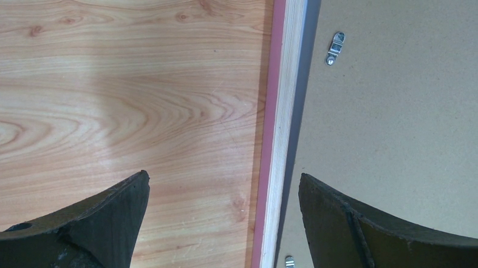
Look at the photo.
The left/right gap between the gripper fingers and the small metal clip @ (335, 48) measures 98 millimetres to the right.
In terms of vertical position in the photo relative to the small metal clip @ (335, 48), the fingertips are further down.
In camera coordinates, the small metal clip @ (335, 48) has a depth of 229 millimetres.
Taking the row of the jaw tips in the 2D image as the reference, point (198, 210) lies below it.
